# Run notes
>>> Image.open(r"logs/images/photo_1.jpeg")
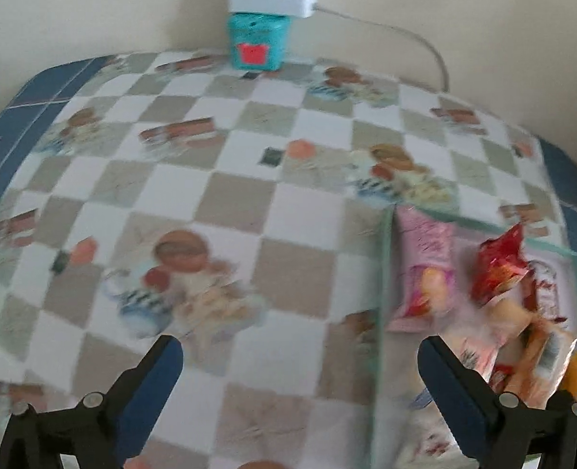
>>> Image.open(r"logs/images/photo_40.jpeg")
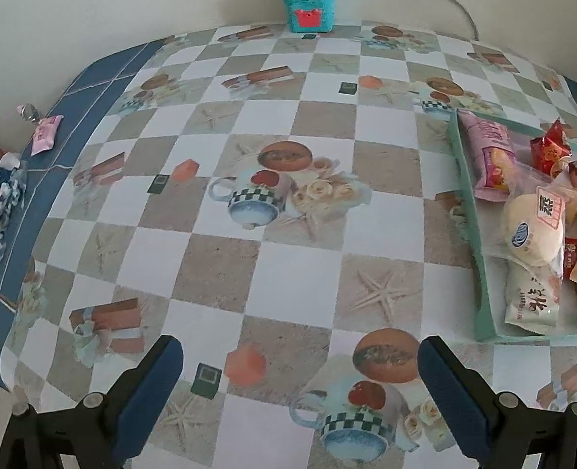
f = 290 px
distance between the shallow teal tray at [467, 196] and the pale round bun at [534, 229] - 2.7 inches
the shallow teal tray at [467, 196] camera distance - 8.4 inches
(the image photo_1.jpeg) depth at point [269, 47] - 13.4 inches
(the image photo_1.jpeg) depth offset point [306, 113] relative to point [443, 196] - 1.8 inches
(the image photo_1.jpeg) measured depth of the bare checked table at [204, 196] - 10.5 inches
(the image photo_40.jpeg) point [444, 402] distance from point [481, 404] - 0.8 inches
